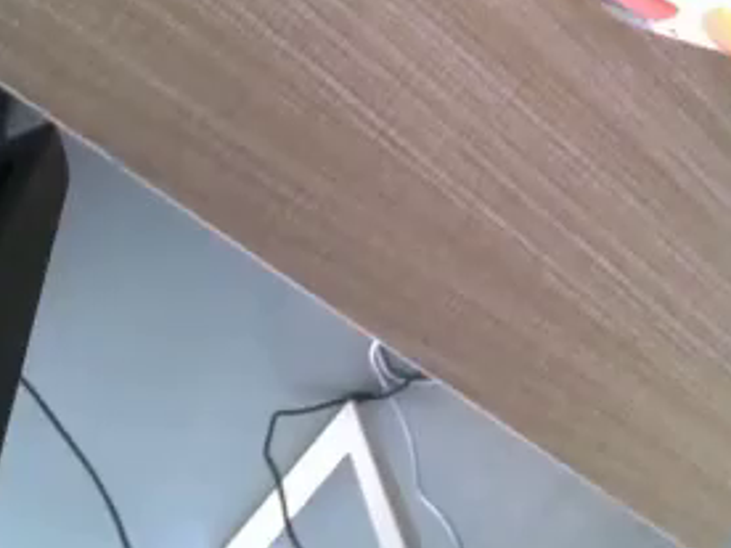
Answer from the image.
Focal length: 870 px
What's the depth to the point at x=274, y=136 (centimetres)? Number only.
29.3
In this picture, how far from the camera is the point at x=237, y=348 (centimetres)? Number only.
119.7
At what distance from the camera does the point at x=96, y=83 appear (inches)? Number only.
10.8
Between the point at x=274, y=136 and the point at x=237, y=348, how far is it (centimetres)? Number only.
92.8
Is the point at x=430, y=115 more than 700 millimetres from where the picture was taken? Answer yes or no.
no
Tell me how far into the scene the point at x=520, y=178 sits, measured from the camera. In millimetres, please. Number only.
320
